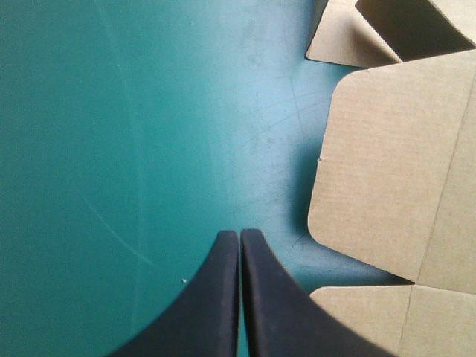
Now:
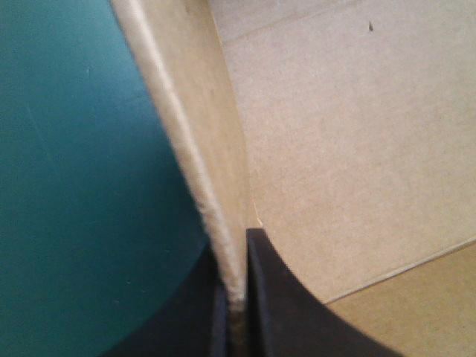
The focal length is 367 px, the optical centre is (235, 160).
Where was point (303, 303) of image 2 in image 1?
on the gripper
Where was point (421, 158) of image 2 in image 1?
out of view
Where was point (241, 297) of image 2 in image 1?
moved
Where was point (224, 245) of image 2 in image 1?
moved
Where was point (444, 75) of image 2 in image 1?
out of view
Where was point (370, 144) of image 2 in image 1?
out of view
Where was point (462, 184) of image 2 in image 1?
out of view
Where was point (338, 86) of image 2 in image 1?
out of view
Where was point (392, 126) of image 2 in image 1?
out of view
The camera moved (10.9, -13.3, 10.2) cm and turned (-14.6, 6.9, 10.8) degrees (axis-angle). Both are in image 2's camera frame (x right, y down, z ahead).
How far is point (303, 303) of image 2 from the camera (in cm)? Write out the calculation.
In image 1: it moves with the camera, so can't triangulate
Depth ≈ 7.5 cm
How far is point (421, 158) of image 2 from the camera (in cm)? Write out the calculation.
In image 1: out of view, so can't triangulate
Depth ≈ 22.3 cm
